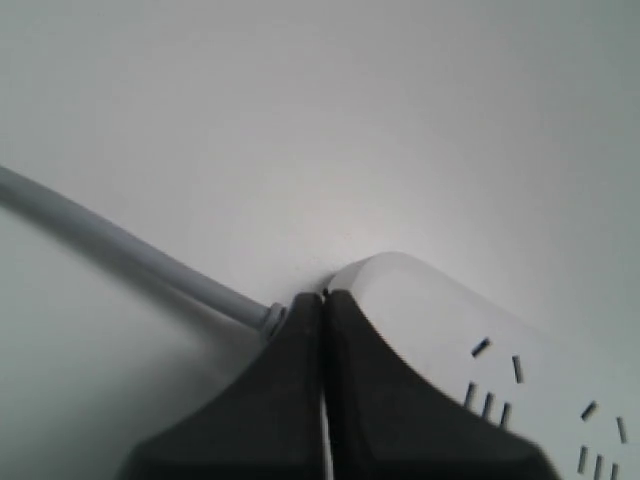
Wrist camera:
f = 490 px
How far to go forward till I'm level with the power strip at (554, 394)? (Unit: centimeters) 1.9 cm
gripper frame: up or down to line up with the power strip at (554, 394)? Down
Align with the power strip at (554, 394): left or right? Right
